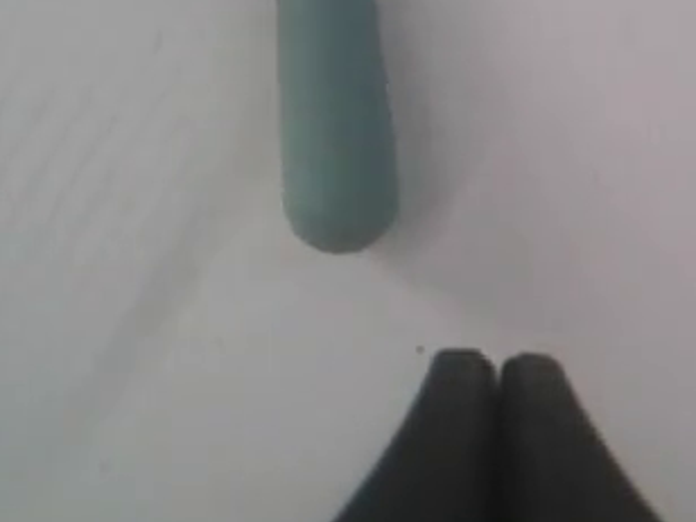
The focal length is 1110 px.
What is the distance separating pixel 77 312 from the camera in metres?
0.250

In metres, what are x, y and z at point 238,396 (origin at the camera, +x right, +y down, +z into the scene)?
(-0.023, 0.029, 0.251)

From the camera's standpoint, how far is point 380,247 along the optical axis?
24.4 cm

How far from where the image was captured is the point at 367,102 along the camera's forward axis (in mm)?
224

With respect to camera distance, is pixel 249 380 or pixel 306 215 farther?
pixel 249 380

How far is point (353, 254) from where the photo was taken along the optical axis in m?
0.244

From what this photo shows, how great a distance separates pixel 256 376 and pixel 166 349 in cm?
2.0

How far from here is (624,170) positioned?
0.238m

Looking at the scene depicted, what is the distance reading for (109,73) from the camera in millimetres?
241

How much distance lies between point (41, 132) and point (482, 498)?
0.174 m

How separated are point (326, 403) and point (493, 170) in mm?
62

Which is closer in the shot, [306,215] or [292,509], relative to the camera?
[306,215]

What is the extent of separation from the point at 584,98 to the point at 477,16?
2.9 cm

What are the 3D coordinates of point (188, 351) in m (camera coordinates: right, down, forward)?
(-0.034, 0.019, 0.250)

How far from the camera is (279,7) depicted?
23.2cm

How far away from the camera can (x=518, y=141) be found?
9.39 inches

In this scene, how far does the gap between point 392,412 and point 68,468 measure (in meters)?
0.069

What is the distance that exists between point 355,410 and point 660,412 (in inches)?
2.66

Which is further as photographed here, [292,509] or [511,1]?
[292,509]

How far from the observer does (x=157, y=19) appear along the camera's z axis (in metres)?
0.239

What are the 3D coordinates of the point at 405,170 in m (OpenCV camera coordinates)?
(0.012, -0.019, 0.241)
